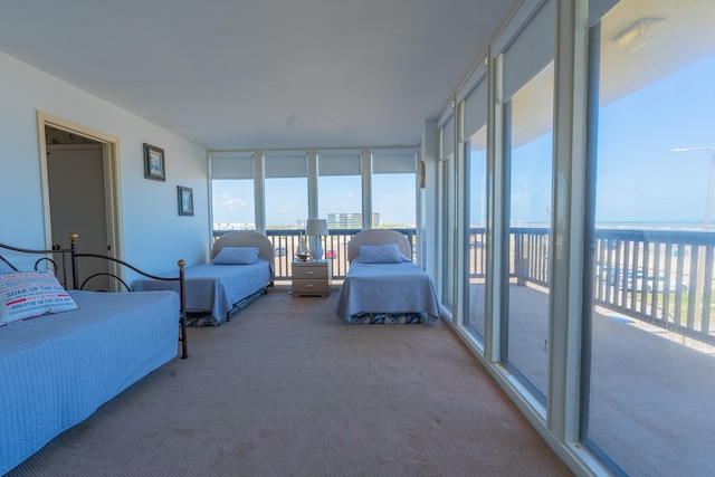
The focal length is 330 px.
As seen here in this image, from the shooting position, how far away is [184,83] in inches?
117

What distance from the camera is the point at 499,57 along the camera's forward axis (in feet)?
7.47

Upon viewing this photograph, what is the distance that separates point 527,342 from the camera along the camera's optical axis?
217 cm

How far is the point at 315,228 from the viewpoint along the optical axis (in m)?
5.21

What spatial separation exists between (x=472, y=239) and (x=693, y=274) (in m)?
2.02

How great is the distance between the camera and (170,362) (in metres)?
2.69

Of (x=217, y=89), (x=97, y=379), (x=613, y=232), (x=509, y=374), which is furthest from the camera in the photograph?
(x=217, y=89)

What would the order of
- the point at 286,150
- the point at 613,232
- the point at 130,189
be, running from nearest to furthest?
the point at 613,232, the point at 130,189, the point at 286,150

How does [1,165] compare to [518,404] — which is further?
[1,165]

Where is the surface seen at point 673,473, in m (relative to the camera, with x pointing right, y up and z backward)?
(1.13, -0.84, -1.19)

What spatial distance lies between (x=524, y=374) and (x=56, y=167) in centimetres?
516

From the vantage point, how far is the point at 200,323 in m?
3.67

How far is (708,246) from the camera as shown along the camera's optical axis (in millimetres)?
1007

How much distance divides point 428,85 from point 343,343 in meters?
2.56

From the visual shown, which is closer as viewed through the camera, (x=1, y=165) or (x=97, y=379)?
(x=97, y=379)

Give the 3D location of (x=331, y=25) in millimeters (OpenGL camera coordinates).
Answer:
(-169, 1371, -2127)

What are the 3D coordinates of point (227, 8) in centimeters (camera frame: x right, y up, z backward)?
(-77, 135, -195)

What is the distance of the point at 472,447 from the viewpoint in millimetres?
1628

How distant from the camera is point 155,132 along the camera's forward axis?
424cm

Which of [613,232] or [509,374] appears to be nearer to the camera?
[613,232]

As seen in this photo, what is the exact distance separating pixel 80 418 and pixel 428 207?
3.71m

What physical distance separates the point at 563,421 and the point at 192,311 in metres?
3.47

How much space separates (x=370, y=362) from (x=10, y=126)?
325cm
